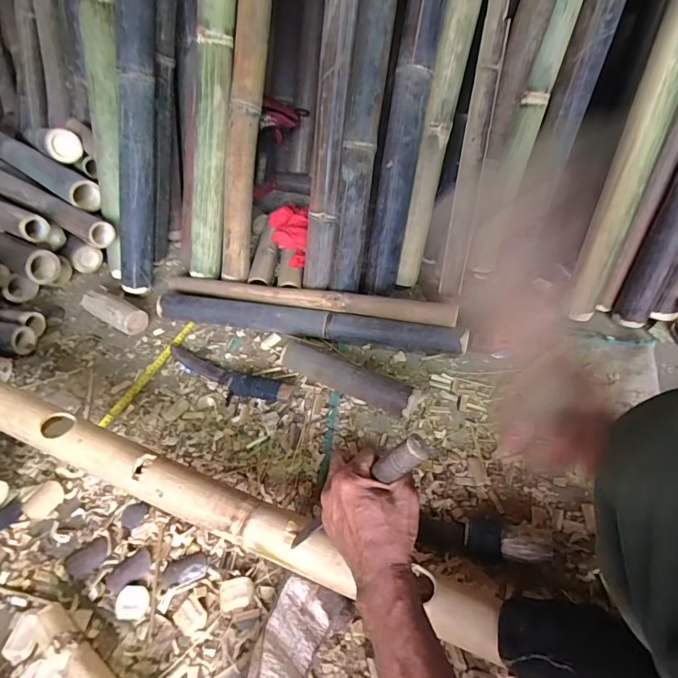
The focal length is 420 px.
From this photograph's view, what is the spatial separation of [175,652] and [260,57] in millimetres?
991

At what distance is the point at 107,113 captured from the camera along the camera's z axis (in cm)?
86.7

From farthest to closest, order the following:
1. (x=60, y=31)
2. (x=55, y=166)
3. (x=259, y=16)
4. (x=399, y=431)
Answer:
1. (x=60, y=31)
2. (x=55, y=166)
3. (x=259, y=16)
4. (x=399, y=431)

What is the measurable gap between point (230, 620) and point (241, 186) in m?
0.77

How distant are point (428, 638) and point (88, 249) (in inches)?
42.06

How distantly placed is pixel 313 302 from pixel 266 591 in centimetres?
51.6

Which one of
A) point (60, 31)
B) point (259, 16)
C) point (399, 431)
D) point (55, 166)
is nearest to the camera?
point (399, 431)

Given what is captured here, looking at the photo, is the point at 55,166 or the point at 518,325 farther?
the point at 55,166

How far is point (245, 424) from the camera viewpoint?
75.1cm

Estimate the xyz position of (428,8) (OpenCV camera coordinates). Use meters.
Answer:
(0.147, -0.545, 0.694)

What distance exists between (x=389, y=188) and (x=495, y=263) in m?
0.35

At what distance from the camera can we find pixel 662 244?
2.570 feet

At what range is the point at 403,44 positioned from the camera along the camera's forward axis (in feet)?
2.41

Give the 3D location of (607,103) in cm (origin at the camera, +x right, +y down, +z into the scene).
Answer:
(80.1, -70.2, 125.4)

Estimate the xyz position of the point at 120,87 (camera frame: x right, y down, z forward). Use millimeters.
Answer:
(-429, -493, 825)

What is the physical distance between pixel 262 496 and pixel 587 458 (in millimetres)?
489

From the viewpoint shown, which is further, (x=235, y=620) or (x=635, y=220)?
(x=635, y=220)

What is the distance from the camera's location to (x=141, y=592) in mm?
566

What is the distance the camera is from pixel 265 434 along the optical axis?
2.402 ft

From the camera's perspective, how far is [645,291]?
82.8cm

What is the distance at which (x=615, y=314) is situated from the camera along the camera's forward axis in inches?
33.69

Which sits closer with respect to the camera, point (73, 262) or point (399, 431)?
point (399, 431)

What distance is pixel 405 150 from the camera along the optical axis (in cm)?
78.8
